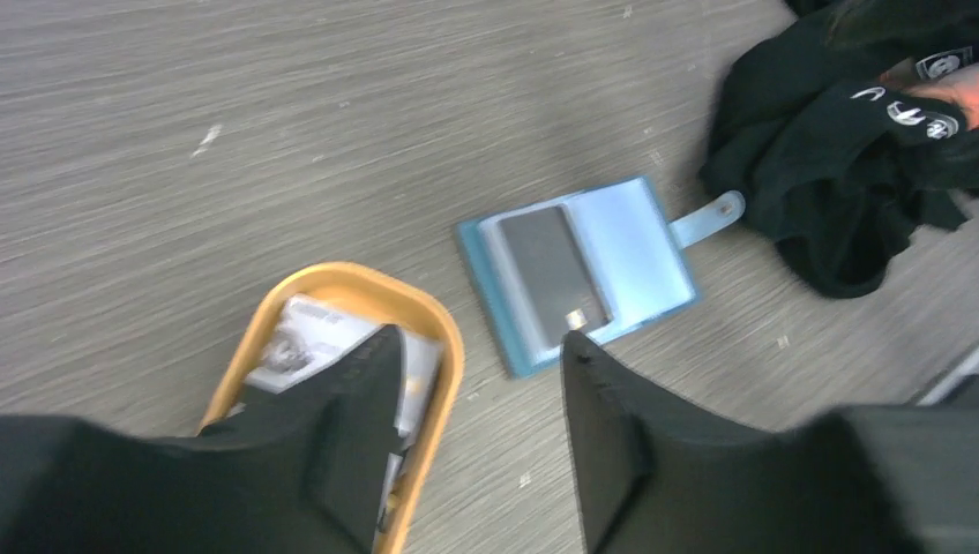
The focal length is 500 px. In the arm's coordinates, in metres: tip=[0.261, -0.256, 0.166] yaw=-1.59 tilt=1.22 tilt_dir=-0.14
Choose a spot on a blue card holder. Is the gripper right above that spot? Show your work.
Blue card holder: at (576, 260)
Spot straight below the gripper: (401, 391)
Error right in the picture: about 0.107 m
Error up in the picture: about 0.087 m
Picture right, in the arm's axes = (cos(yaw), sin(yaw)) = (cos(-1.59), sin(-1.59)) = (-0.019, -1.000)
Picture up, in the arm's axes = (-sin(yaw), cos(yaw)) = (1.000, -0.019)
Move = error right * picture right + error up * picture up = 0.107 * (-0.019, -1.000) + 0.087 * (1.000, -0.019) = (0.085, -0.109) m
New position = tip + move = (0.261, -0.256) + (0.085, -0.109) = (0.346, -0.365) m
Length of the move = sqrt(0.085^2 + (-0.109)^2) = 0.138 m
Lined up (within 0.02 m)? 0.138 >= 0.02, so no
